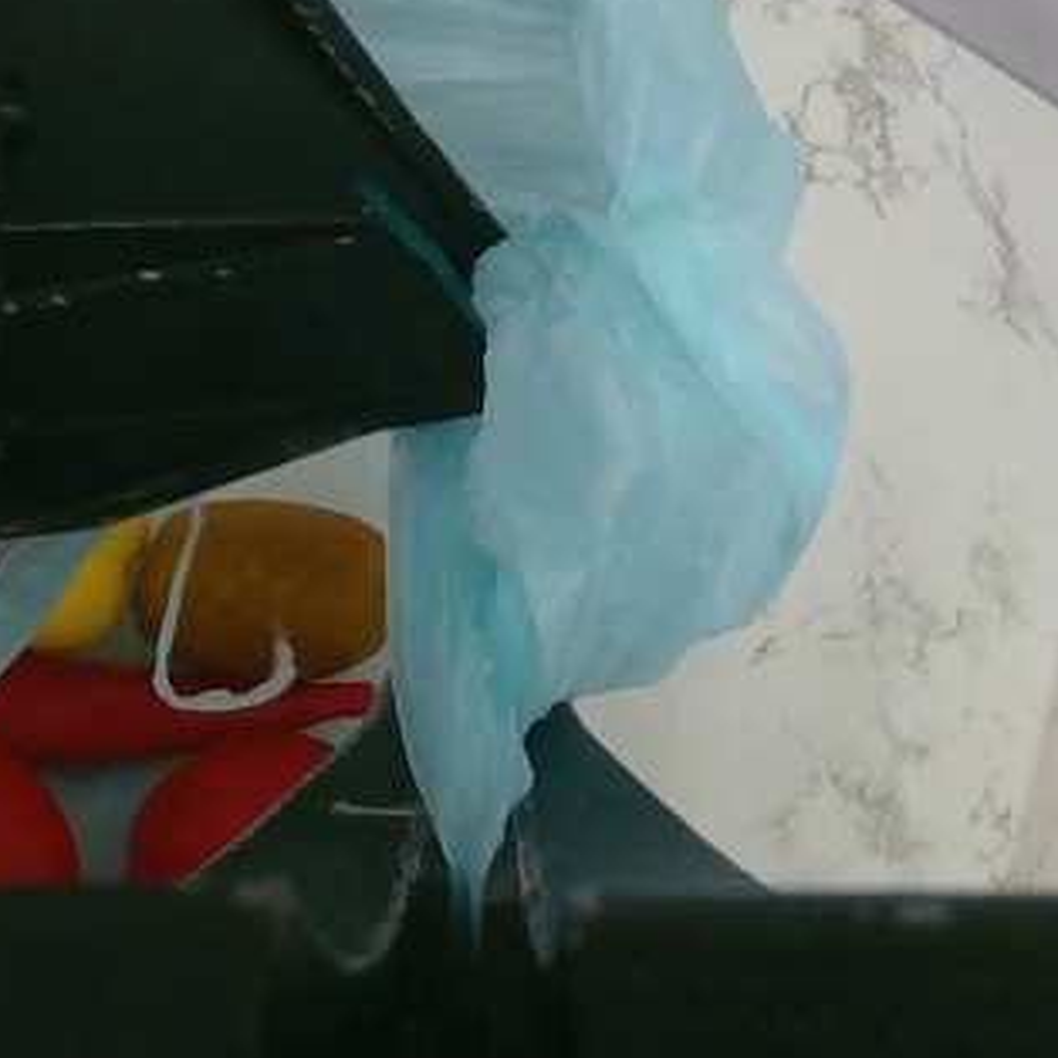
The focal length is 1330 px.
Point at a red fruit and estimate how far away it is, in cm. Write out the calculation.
Position in the image: (221, 792)
Opposite edges: (130, 866), (296, 733)
Span in the image = sqrt((296 - 130)^2 + (866 - 733)^2) = 213 px
Actual span ≈ 5.2 cm
Depth = focal length * actual span / span in the image = 1330 * 5.2 / 213 = 32.5 cm
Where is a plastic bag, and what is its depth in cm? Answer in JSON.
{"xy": [637, 488], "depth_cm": 13.1}
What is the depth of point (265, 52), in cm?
12.7
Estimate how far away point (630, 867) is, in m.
0.080
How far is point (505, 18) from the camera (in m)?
0.152
